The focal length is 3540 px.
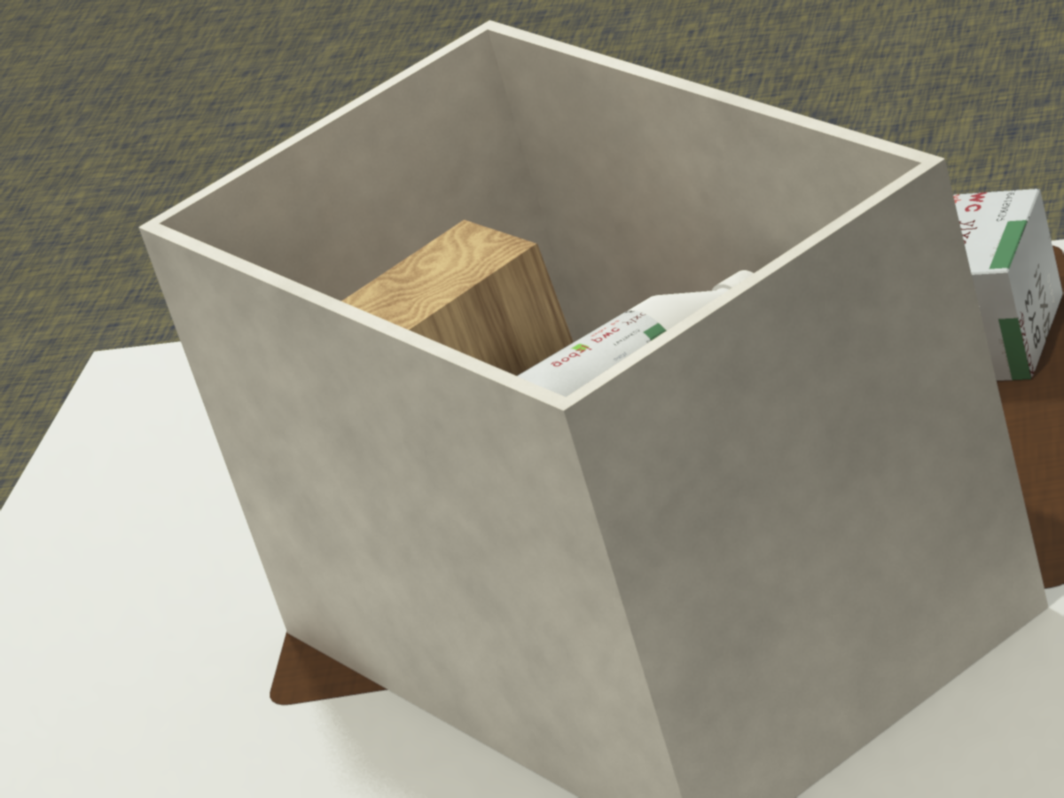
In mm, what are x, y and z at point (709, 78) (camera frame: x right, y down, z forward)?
(171, -309, 3407)

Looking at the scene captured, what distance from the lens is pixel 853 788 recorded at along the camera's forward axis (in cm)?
142.9

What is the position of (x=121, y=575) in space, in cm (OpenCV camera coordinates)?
(-20.0, 8.6, 172.0)

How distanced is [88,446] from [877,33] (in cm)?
169.7

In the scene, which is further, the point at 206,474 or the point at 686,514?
the point at 206,474

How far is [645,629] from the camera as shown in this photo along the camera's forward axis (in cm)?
135.7

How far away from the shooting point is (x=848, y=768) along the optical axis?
4.729 feet

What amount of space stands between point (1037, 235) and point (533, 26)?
1.981 meters

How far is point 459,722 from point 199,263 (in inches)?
8.98

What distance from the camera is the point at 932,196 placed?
139.1cm

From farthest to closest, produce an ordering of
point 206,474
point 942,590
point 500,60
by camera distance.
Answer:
point 206,474
point 500,60
point 942,590

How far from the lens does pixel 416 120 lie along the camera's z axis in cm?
159.6

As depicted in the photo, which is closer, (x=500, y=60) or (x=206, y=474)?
(x=500, y=60)

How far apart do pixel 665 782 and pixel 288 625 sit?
28.9cm

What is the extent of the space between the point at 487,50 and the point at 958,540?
1.088 ft

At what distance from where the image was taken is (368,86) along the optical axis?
3.598 metres

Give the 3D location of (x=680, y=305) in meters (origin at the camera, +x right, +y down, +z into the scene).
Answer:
(0.062, -0.039, 1.469)

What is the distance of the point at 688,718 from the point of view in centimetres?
138.5

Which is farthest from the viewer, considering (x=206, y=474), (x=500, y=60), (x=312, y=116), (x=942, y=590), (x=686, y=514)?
(x=312, y=116)

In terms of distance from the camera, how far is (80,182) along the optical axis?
11.761 ft

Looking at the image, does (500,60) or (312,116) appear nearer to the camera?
(500,60)

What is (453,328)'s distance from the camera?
1461 millimetres

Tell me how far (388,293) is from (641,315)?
107mm
